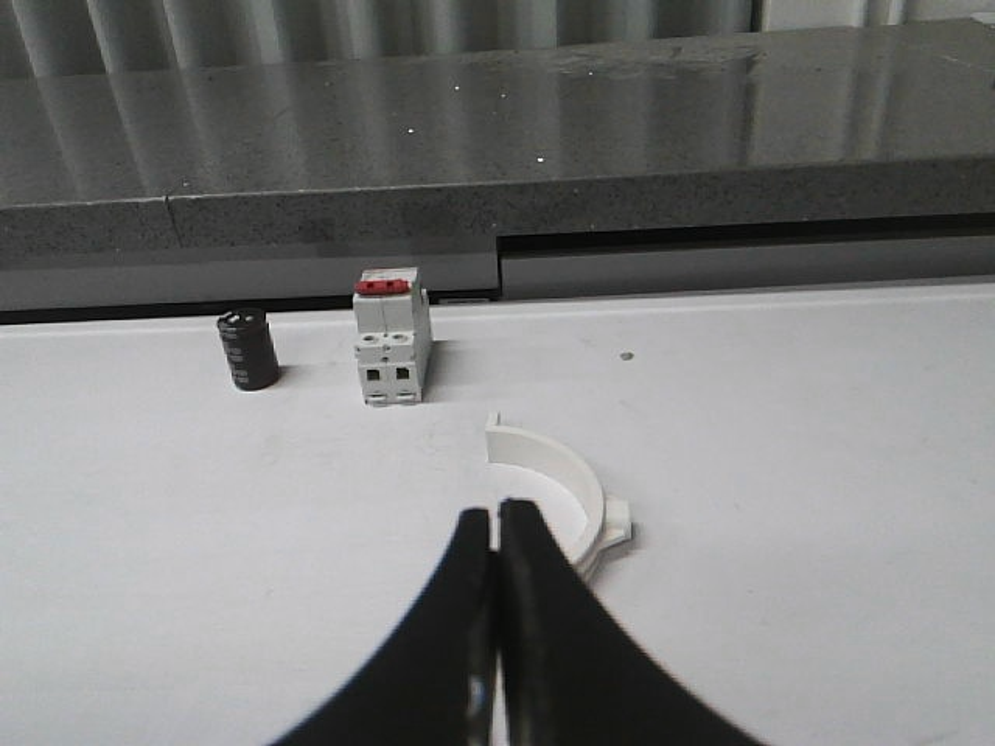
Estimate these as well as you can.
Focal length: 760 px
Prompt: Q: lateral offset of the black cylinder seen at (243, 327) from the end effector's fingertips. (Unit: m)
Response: left by 0.157

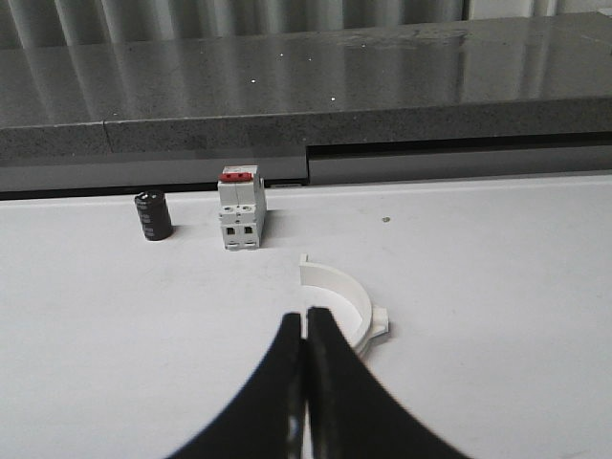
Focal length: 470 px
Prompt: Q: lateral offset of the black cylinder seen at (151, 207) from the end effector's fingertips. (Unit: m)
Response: left by 0.156

